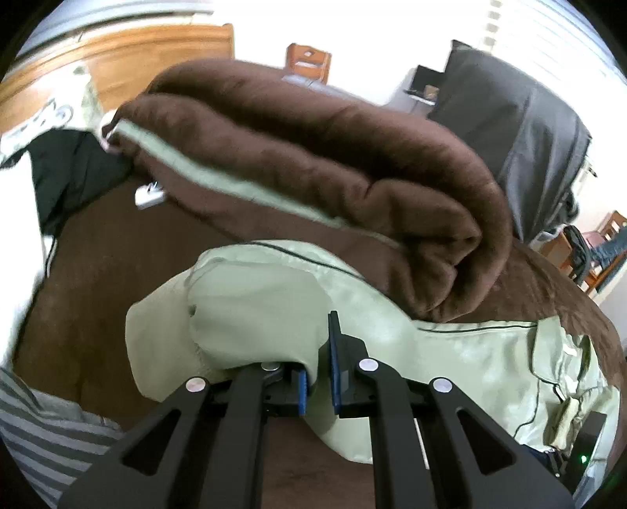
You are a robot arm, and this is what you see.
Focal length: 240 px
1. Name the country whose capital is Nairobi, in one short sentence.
Nairobi is the capital of Kenya.
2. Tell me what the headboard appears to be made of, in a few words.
Light brown wood.
3. Is point x=200, y=126 or is point x=486, y=237 the farther one from the camera? Return JSON.
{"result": "point x=200, y=126"}
4. Camera distance of the jacket sleeve at x=243, y=313? [cm] Return JSON.
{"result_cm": 9.2}
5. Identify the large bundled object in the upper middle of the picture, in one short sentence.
It is a thick brown blanket or comforter, folded over on itself.
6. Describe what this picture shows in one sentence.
A black two-fingered gripper is over a pale green garment on a bed with brown bedding, with a chair and other furniture in the background.
